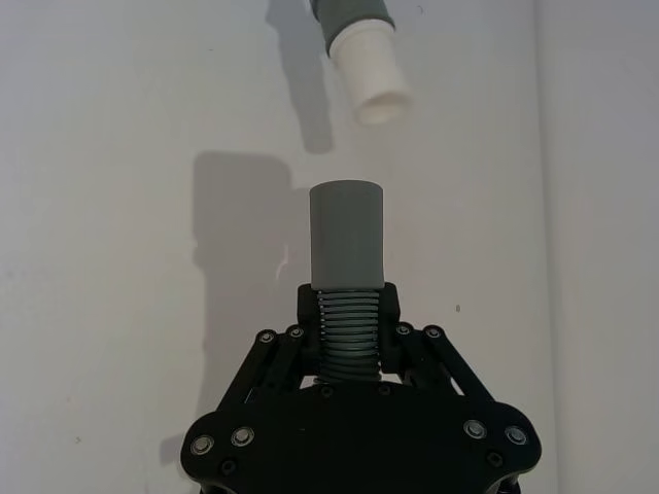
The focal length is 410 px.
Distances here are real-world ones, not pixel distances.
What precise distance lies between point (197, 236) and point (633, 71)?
48.8 cm

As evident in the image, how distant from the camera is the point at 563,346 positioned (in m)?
0.363

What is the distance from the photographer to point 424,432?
10.3 centimetres

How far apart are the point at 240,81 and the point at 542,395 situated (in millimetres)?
330

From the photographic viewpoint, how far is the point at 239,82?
24.0 centimetres

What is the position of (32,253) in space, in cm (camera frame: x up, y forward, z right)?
(-0.3, 18.2, -13.6)

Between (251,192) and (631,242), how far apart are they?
0.394 m

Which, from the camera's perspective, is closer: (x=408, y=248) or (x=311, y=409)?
(x=311, y=409)

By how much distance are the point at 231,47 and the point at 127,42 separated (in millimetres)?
57

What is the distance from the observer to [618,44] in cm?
43.8

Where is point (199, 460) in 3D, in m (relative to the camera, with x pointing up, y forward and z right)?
(-0.052, 0.097, -0.032)

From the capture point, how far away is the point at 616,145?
1.452ft

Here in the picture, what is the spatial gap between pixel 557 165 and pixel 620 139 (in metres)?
0.110

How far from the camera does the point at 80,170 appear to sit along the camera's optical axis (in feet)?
0.633

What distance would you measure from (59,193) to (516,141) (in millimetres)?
354

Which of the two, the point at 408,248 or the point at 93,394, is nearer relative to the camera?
the point at 93,394

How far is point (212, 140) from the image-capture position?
0.226 m

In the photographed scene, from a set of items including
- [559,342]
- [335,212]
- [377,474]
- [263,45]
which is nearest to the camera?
[377,474]

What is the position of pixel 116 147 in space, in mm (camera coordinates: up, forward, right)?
(50, 201, -108)

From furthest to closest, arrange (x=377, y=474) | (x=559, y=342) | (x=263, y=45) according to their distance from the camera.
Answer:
(x=559, y=342) > (x=263, y=45) > (x=377, y=474)

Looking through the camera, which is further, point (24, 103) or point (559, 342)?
point (559, 342)

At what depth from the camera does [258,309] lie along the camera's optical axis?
23.0 centimetres

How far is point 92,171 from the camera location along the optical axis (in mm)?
195
